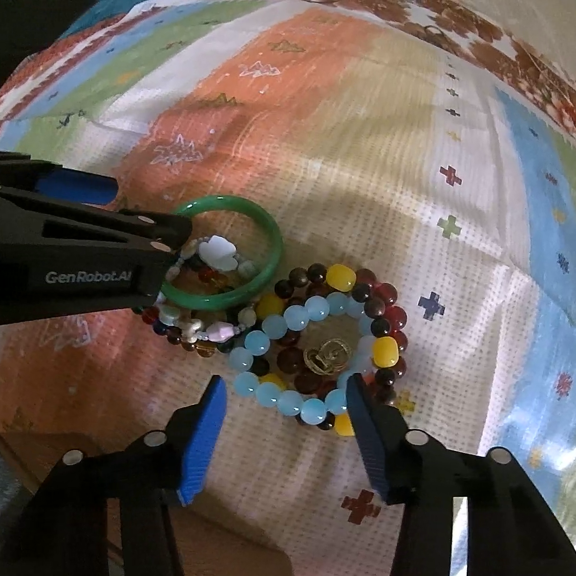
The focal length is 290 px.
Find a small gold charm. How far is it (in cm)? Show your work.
Pixel: (330, 356)
Edges: (321, 344), (335, 373)
Apparent size = sqrt((335 - 321)^2 + (373 - 344)^2) = 32 px
Real size: about 1.6 cm
Distance = focal length * real size / apparent size = 290 * 1.6 / 32 = 14.5 cm
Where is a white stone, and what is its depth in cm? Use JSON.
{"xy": [217, 251], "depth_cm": 14.6}
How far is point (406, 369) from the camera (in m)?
0.139
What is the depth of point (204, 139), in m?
0.177
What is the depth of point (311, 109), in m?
0.192
